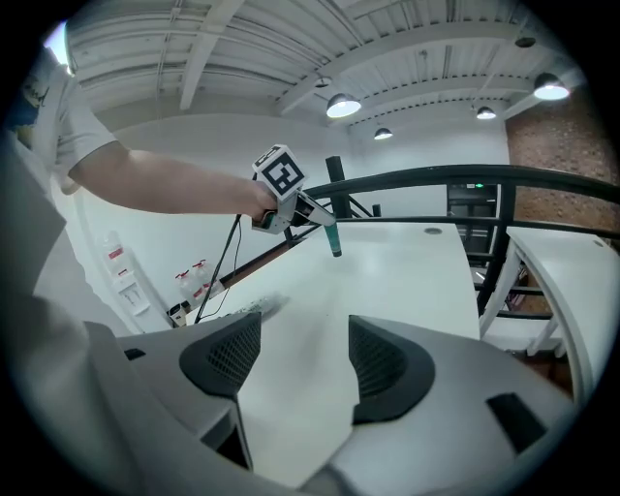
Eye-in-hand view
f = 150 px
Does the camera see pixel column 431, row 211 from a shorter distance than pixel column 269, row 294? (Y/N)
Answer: N
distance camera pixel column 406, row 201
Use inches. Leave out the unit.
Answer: 178.3
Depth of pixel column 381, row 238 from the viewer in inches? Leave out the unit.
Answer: 19.6
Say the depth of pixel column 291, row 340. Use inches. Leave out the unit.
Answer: 9.2
